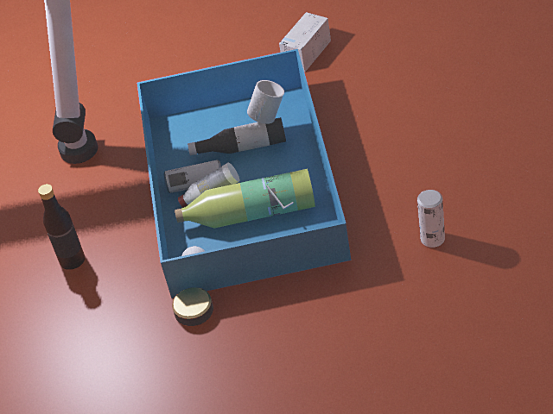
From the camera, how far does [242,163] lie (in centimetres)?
302.9

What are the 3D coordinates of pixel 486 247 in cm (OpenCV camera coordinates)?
(45.4, 8.8, 275.0)

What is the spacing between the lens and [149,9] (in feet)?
11.489

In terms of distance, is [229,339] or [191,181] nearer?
[229,339]

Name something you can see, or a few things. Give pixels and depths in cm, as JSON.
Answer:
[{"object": "can", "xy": [193, 306], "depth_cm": 270.3}]

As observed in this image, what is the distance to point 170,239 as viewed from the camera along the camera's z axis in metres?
2.891

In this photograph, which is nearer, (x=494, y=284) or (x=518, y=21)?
(x=494, y=284)

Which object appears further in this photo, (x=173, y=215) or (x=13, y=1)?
(x=13, y=1)

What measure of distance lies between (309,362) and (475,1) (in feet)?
3.974

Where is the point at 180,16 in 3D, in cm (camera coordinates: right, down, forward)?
(-26.1, -51.7, 345.9)

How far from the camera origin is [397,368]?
2565 mm

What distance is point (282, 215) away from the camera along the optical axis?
2895 mm

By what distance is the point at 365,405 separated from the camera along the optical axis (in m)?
2.514

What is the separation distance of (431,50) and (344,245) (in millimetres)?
721

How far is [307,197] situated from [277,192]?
0.219 feet

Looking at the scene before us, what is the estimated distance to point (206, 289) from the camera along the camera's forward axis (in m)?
2.770

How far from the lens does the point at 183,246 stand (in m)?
2.871

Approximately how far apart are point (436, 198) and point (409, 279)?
18.3cm
